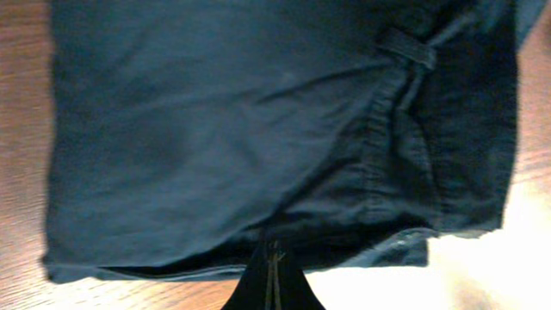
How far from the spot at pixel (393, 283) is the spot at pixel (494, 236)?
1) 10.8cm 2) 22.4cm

1

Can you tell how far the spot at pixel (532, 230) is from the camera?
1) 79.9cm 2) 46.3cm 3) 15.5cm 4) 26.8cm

4

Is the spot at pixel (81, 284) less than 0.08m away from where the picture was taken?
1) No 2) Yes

1

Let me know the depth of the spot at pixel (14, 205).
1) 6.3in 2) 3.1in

1

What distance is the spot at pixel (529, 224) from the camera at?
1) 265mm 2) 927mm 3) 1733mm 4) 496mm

1

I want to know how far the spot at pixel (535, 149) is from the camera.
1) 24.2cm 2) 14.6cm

1

